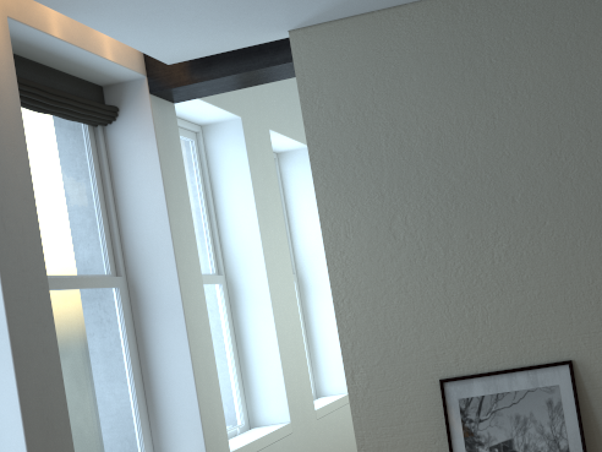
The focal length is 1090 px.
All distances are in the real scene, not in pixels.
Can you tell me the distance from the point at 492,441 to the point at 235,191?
3366 millimetres

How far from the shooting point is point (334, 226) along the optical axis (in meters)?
5.92

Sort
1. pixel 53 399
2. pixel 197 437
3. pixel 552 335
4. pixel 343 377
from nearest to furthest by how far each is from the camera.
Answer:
pixel 53 399, pixel 552 335, pixel 197 437, pixel 343 377

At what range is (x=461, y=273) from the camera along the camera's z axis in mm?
5720

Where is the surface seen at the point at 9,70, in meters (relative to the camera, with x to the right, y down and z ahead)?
(-1.31, -0.70, 4.97)

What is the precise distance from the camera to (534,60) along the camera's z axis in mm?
5666

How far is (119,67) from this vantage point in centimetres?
626

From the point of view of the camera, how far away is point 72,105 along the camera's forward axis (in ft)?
19.9

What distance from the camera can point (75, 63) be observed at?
19.7ft

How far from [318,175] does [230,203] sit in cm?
239

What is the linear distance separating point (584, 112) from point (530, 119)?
10.9 inches

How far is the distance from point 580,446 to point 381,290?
132 centimetres

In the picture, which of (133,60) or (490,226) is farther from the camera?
(133,60)

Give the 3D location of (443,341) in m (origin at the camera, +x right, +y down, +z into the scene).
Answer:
(0.76, 0.61, 5.73)

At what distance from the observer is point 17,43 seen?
18.0 feet

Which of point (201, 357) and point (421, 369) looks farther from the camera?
point (201, 357)

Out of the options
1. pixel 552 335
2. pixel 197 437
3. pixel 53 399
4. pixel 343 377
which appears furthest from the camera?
pixel 343 377

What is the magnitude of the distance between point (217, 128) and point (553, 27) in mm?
3313

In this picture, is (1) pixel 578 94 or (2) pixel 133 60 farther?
(2) pixel 133 60

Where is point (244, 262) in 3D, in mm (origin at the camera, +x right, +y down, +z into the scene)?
(-428, 279, 8211)

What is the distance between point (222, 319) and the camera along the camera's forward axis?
802 centimetres

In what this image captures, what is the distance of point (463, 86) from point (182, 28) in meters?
1.49

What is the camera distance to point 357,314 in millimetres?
5863
